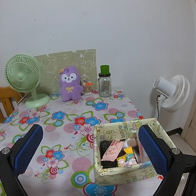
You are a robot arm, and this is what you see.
the purple plush rabbit at (x=70, y=83) width (centimeters): 14
line length the purple plush rabbit at (x=70, y=83) to the green desk fan at (x=24, y=79) (centimeters): 27
deeper of the green desk fan at (x=24, y=79) and the purple plush rabbit at (x=70, y=83): purple plush rabbit
the white floor fan at (x=171, y=93) camera depth (centimeters): 69
